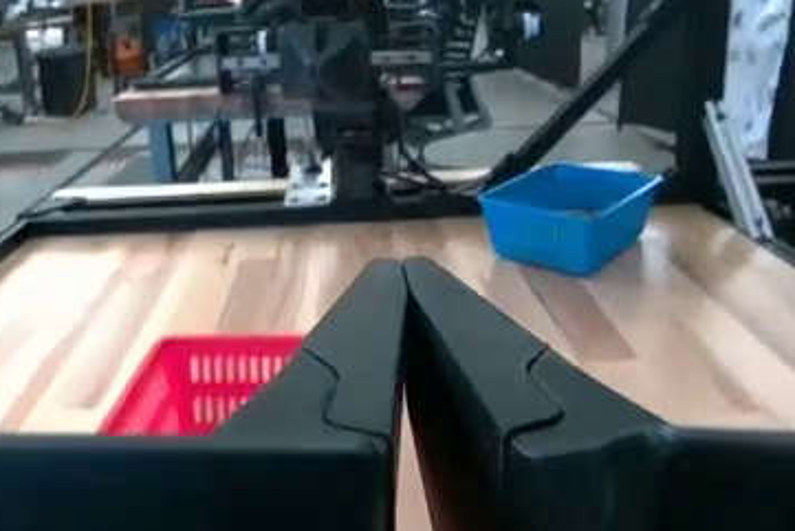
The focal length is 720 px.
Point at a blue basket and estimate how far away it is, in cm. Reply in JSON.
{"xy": [545, 217], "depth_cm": 60.1}
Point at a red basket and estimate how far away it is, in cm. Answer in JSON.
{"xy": [201, 373], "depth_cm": 41.4}
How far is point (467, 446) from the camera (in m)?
0.070
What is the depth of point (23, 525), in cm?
3.6
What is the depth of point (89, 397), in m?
0.466
